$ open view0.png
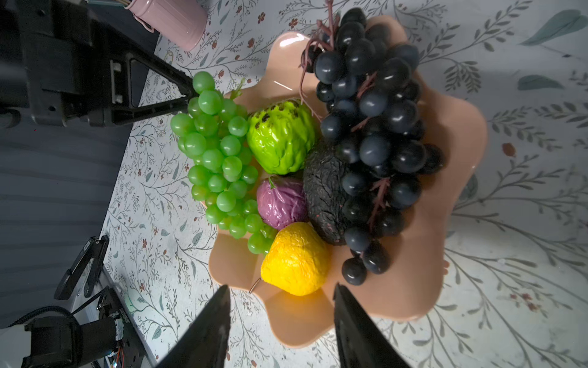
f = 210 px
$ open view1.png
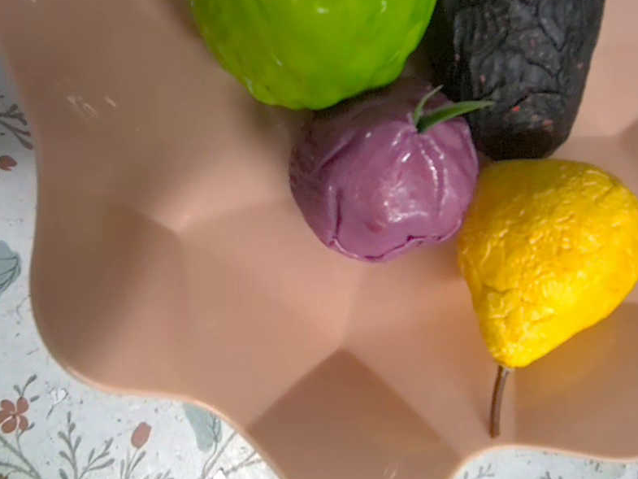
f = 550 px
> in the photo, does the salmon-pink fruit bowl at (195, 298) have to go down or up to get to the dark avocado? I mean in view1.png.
Up
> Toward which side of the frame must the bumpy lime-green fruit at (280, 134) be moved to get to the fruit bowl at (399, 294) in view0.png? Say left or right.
Right
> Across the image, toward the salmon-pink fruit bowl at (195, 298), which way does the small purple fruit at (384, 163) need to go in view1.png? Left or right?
Left
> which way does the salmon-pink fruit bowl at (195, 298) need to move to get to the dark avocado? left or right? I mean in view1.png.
Right
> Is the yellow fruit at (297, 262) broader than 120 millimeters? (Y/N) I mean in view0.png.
N
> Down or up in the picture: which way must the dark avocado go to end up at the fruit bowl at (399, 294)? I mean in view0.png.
Down
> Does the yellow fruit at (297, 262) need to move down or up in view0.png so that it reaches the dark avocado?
Up
